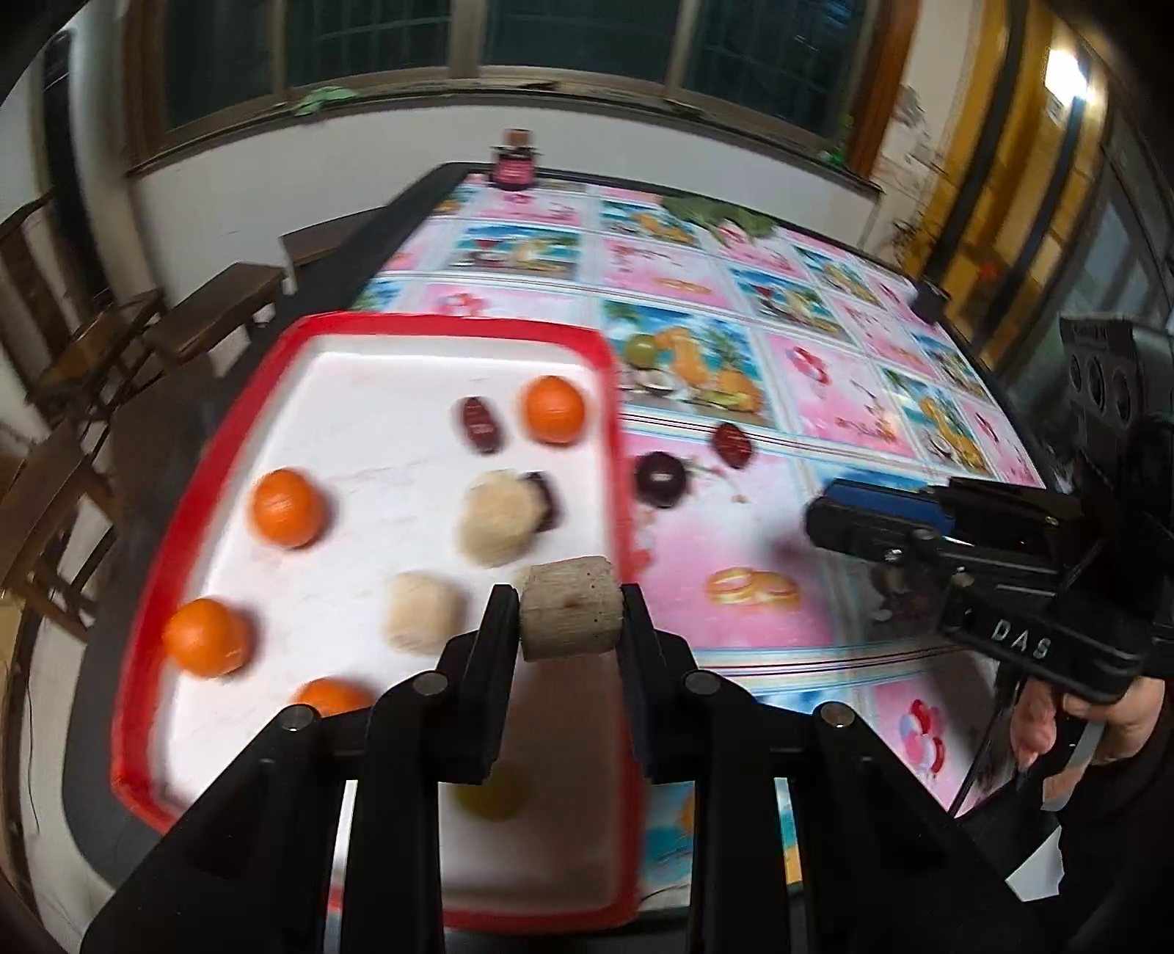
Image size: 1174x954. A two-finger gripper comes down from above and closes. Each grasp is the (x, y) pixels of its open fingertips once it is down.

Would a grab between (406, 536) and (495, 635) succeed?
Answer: No

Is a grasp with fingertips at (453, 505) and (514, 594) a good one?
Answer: Yes

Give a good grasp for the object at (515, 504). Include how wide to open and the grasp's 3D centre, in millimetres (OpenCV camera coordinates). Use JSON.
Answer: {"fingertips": [[453, 487], [561, 594]], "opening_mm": 72, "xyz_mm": [-27, 25, 195]}

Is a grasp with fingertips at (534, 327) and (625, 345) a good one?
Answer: No

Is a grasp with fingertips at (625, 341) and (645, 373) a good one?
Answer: Yes

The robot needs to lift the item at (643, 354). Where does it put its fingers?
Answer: [[594, 345], [685, 367]]

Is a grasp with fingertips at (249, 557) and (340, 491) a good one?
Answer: Yes

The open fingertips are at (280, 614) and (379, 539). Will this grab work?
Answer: No

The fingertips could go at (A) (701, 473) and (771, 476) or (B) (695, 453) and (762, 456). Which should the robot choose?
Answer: B

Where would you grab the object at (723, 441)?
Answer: [[692, 429], [763, 472]]

